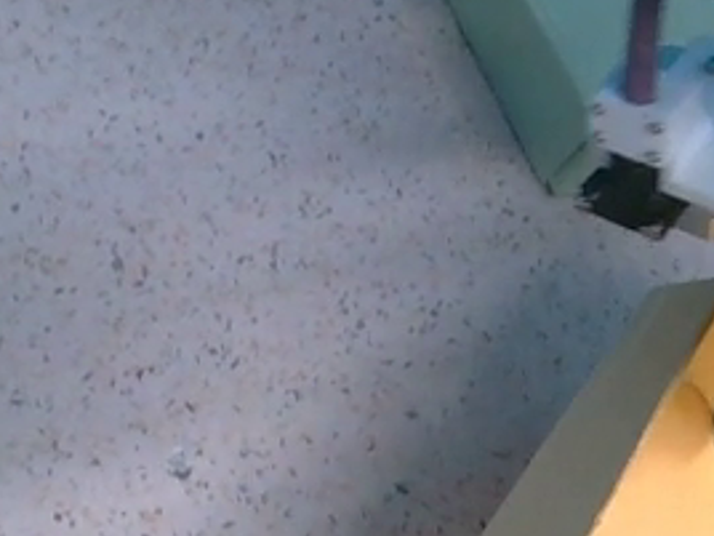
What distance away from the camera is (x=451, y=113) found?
42.3 cm

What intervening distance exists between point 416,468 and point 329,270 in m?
0.075

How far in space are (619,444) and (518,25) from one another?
20.0cm

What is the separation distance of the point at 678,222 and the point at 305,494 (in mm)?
138

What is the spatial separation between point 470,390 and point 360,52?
146mm

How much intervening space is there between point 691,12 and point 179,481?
11.04 inches

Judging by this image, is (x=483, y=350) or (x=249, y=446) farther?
(x=483, y=350)

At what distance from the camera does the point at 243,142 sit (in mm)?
381

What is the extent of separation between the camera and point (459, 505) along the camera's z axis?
0.344 metres

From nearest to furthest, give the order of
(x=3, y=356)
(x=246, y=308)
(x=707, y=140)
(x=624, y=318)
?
(x=707, y=140)
(x=3, y=356)
(x=246, y=308)
(x=624, y=318)

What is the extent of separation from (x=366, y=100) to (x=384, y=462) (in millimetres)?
147

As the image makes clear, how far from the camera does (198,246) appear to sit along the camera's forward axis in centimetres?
35.4

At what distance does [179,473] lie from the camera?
1.034ft

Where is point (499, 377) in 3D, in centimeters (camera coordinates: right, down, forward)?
(4.9, 3.8, 37.2)

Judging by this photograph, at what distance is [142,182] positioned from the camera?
0.358 meters

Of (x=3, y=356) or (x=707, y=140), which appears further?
(x=3, y=356)

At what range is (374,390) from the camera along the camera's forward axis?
1.157 ft

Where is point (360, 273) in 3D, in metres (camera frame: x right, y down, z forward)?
(0.001, 0.002, 0.372)

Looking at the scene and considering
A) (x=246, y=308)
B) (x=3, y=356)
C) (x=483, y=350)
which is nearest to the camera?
(x=3, y=356)

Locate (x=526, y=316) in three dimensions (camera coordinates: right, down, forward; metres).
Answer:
(0.061, 0.018, 0.389)

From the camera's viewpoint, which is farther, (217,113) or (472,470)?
(217,113)

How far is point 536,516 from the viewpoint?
0.267 m

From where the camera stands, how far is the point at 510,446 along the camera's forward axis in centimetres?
36.0
